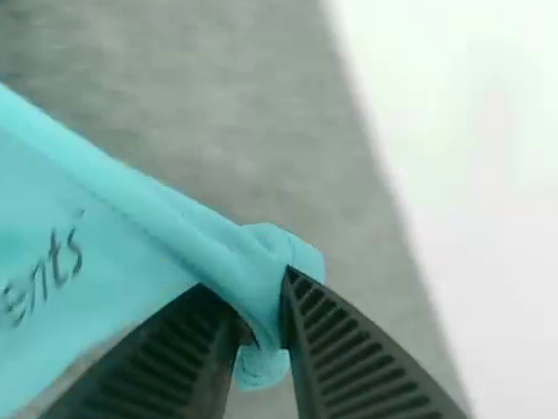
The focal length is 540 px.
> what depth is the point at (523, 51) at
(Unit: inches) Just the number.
12.1
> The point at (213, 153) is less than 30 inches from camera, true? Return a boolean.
True
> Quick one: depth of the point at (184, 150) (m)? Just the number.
0.320
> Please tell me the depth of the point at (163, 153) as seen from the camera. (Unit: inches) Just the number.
12.3
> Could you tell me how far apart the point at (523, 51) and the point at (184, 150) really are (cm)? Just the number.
20.8
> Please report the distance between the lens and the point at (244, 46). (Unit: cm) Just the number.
33.9
